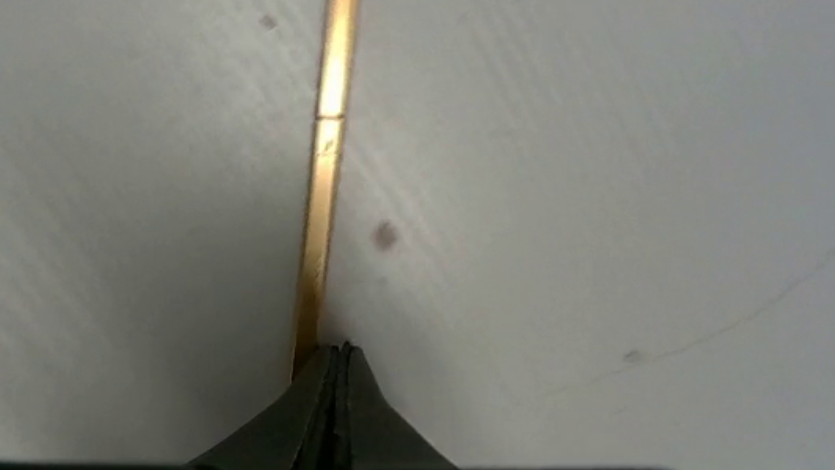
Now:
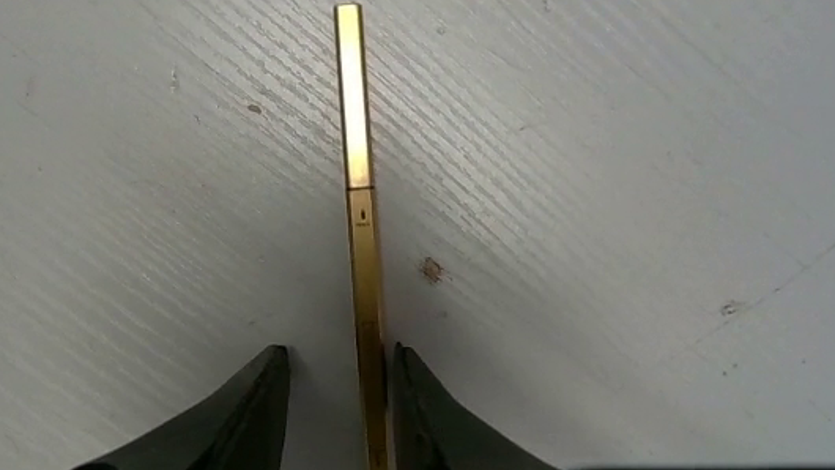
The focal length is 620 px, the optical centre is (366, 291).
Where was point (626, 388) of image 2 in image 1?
[525, 400]
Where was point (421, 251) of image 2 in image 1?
[381, 214]
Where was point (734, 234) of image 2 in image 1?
[654, 288]
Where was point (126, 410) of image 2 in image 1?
[30, 281]
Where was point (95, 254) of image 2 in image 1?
[52, 108]
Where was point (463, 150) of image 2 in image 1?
[449, 133]
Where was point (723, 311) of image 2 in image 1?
[626, 354]
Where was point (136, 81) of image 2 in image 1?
out of view
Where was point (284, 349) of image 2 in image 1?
moved
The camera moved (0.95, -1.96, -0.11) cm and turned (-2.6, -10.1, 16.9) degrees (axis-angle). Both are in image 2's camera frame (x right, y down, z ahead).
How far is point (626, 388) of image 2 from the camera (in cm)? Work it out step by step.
Same point in image 1: (525, 400)
Lens distortion: small
Without the rotation = (525, 400) rotated by (2.6, 10.1, -16.9) degrees = (669, 307)
Disparity in y = 307 - 388 = -81 px
Pixels from centre = 307 - 291 = 16 px
Depth = (focal length * move down - pixels from centre * move ahead) / disparity = (620 * (-1.96) - 16 * (-0.11)) / (-81) = (-1215.2 - (-1.76)) / (-81) = -1213.44 / (-81) = 15.0 cm
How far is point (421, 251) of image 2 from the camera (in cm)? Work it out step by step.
Same point in image 1: (381, 214)
Lens distortion: small
Without the rotation = (381, 214) rotated by (2.6, 10.1, -16.9) degrees = (463, 167)
Disparity in y = 167 - 251 = -84 px
Pixels from centre = 167 - 291 = -124 px
Depth = (focal length * move down - pixels from centre * move ahead) / disparity = (620 * (-1.96) - (-124) * (-0.11)) / (-84) = (-1215.2 - 13.64) / (-84) = -1228.84 / (-84) = 14.6 cm
